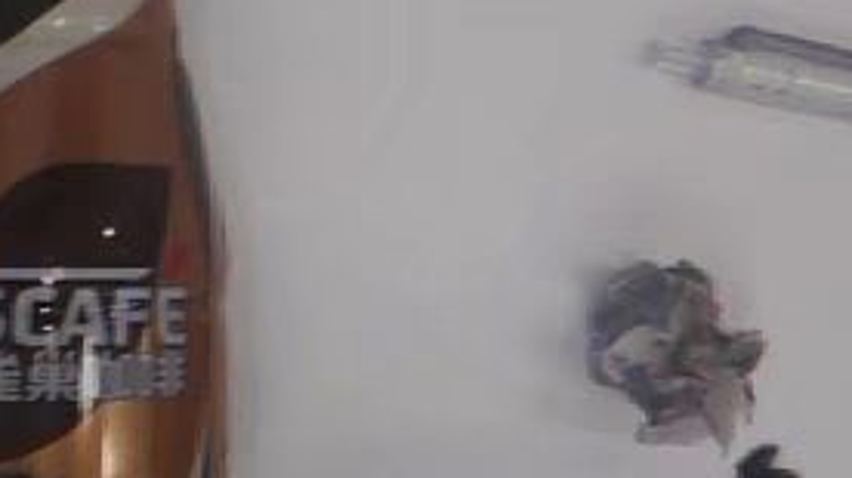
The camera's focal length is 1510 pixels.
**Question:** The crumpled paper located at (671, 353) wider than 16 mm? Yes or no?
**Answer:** Yes.

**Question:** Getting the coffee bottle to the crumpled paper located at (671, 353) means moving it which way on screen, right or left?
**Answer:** Right.

